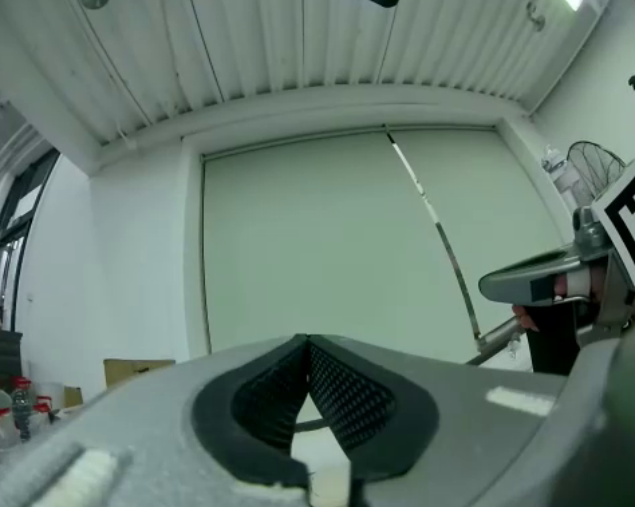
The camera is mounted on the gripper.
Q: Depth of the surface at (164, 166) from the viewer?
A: 1.275 m
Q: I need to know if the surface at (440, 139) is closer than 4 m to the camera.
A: Yes
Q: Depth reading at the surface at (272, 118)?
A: 1.446 m
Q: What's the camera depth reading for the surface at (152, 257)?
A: 1.041 m
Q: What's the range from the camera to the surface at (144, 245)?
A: 1.062 m
